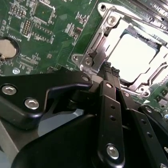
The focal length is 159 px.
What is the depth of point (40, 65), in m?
0.173
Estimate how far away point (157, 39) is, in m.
0.154
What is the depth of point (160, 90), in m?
0.189
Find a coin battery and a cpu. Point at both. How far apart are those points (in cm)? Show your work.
Coin battery: pixel (6, 47), depth ≈ 15.6 cm
Cpu: pixel (132, 56), depth ≈ 15.8 cm
Gap in the image plane ≈ 12.5 cm
Depth gap = 15.8 - 15.6 = 0.2 cm
Straight-line distance = √(gap in the image plane² + depth gap²) = √(12.5² + 0.2²) = 12.5 cm
